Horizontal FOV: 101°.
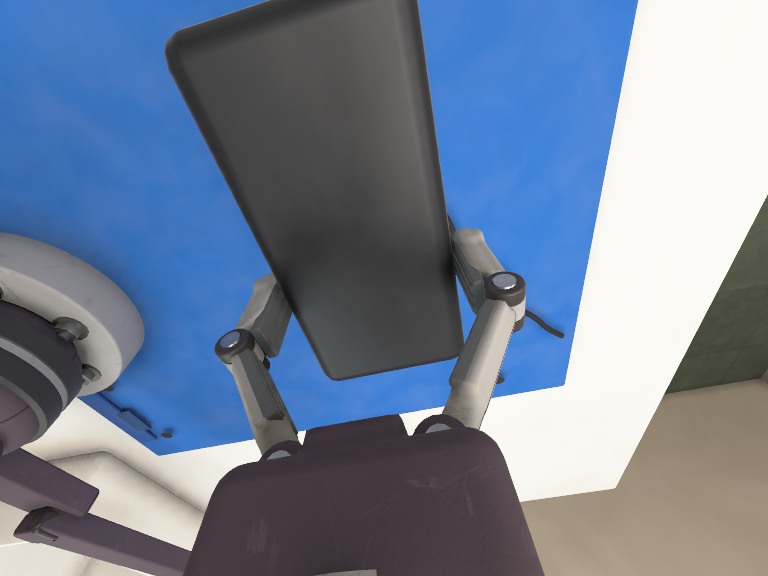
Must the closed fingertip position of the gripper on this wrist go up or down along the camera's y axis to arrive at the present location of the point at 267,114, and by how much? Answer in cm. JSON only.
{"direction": "up", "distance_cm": 4.5}

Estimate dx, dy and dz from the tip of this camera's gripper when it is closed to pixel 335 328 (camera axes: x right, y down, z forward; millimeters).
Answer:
(-14, 21, 3)

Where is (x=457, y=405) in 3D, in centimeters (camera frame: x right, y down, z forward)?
(1.7, 2.7, 7.2)

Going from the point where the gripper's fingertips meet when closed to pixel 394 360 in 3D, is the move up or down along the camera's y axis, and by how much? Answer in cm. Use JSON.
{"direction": "down", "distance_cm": 3.7}

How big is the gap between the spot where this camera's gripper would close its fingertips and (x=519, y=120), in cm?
18.2

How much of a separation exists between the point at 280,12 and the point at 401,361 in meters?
0.126

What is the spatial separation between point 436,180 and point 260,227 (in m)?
0.061

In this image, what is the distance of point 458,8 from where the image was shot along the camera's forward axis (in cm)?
18.8

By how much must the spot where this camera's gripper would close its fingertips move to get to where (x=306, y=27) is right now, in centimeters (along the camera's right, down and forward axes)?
(-1.3, -6.1, -5.1)

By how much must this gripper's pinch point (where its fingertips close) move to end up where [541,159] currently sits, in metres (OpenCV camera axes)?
(0.127, -0.095, 0.113)

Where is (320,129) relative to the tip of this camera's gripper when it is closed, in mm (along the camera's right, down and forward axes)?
(-12, -42, -38)

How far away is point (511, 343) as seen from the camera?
14.35 inches

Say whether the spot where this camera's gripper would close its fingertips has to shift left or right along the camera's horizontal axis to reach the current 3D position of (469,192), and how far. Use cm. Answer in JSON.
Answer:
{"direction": "right", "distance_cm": 7.6}

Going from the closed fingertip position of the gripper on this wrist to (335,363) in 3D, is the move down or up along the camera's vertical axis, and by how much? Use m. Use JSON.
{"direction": "down", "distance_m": 0.038}

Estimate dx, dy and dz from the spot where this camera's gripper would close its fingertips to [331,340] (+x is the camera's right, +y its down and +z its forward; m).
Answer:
(-0.016, 0.027, 0.007)

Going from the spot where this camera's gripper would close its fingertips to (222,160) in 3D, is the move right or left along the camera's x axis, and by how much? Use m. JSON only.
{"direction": "left", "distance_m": 0.042}

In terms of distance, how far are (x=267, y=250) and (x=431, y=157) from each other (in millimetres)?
64

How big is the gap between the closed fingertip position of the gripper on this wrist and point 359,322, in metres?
0.019

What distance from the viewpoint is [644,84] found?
0.224 metres

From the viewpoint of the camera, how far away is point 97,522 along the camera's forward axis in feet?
1.054
